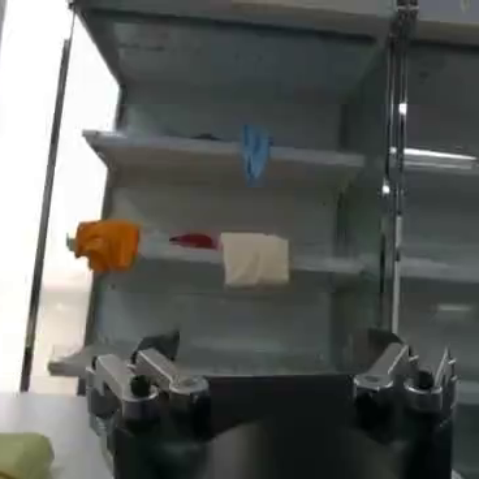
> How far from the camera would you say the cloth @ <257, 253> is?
128 centimetres
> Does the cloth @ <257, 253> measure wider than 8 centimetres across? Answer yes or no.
Yes
